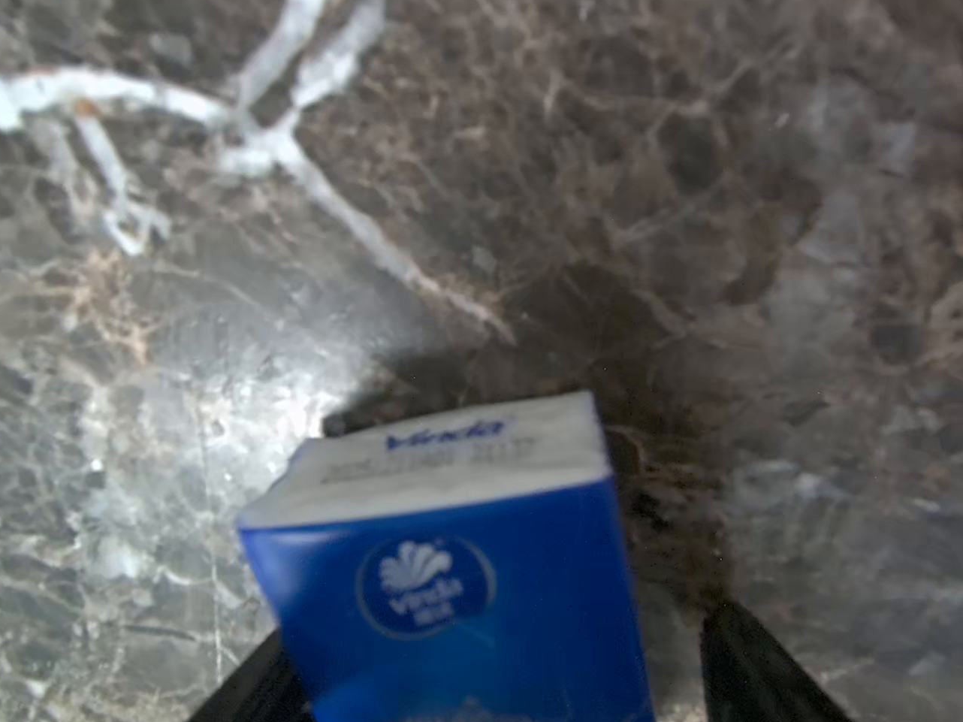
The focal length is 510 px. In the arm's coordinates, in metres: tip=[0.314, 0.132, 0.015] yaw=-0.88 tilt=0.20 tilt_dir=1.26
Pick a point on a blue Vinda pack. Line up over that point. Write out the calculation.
Blue Vinda pack: at (460, 598)
Where the gripper would land: (514, 624)
Error right in the picture ~ -0.005 m
Error up in the picture ~ 0.026 m
Picture right, in the arm's axes = (cos(yaw), sin(yaw)) = (cos(-0.88), sin(-0.88)) = (0.637, -0.771)
Picture up, in the arm's axes = (-sin(yaw), cos(yaw)) = (0.771, 0.637)
Move = error right * picture right + error up * picture up = -0.005 * (0.637, -0.771) + 0.026 * (0.771, 0.637) = (0.017, 0.020) m
Target = tip + move = (0.314, 0.132) + (0.017, 0.020) = (0.331, 0.152) m
Length of the move = sqrt(0.017**2 + 0.020**2) = 0.026 m
Lined up before the move (within 0.02 m)? 0.026 >= 0.02, so no
